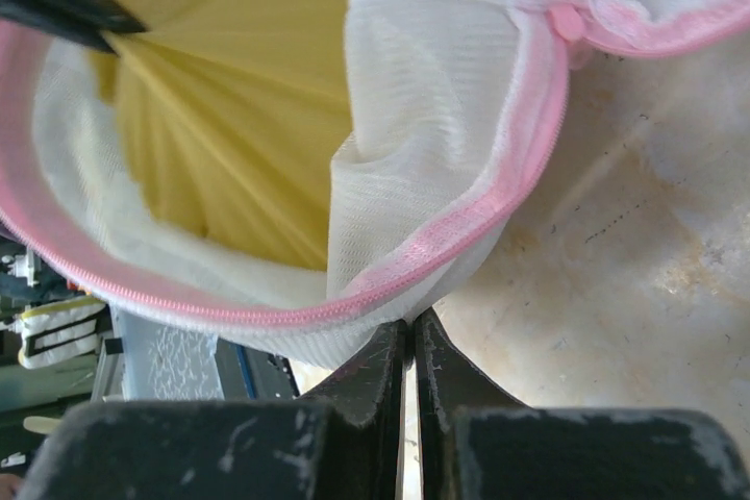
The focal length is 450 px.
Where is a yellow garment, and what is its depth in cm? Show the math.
Pixel: (224, 89)
Opposite edges: (120, 134), (347, 134)
Size in the image = 347 - 120 = 227 px
Real size ≈ 6.4 cm
Depth = focal length * real size / size in the image = 450 * 6.4 / 227 = 12.7 cm
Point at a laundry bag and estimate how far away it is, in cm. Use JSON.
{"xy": [459, 65], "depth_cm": 11.2}
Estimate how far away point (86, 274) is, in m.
0.111
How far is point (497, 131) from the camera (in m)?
0.110
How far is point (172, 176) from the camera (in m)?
0.130
